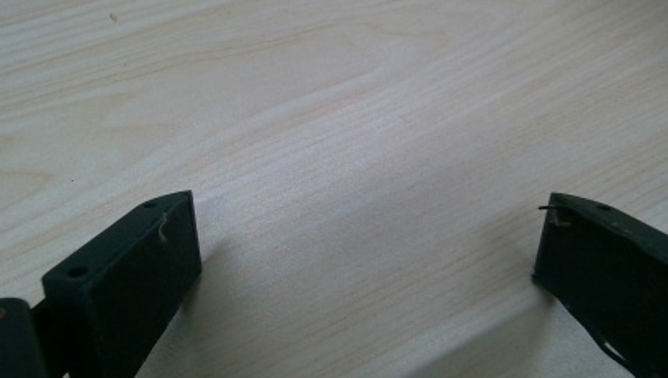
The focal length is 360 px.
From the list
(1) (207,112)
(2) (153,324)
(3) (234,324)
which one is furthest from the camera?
(1) (207,112)

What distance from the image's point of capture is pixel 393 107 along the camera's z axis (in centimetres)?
12.1

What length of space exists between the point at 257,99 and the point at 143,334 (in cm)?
8.3

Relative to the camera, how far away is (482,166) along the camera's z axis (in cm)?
11.0

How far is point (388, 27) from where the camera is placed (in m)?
0.14

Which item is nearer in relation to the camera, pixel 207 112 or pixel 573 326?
pixel 573 326

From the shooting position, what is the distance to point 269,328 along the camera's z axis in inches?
3.52

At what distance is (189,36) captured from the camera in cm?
13.8

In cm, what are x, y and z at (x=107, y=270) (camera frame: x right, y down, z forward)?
(-3.5, 1.3, 5.5)

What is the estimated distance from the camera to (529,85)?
0.412ft

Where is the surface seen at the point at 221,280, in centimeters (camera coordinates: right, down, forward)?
(-3.0, 2.4, 9.5)

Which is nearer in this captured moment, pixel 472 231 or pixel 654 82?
pixel 472 231

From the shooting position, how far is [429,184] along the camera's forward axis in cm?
10.7

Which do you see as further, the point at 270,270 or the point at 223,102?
the point at 223,102

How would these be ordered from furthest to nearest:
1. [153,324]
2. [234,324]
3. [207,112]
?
[207,112] → [234,324] → [153,324]

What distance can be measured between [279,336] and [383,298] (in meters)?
0.03

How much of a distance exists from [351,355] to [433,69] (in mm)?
100

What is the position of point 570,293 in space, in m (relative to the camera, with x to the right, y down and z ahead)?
(0.049, 0.022, 0.073)

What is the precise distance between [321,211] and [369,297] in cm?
2.7

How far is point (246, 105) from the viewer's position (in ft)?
0.40

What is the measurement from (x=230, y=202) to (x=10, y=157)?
0.07 meters

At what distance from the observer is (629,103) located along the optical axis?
0.12m

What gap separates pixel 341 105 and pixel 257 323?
73 millimetres
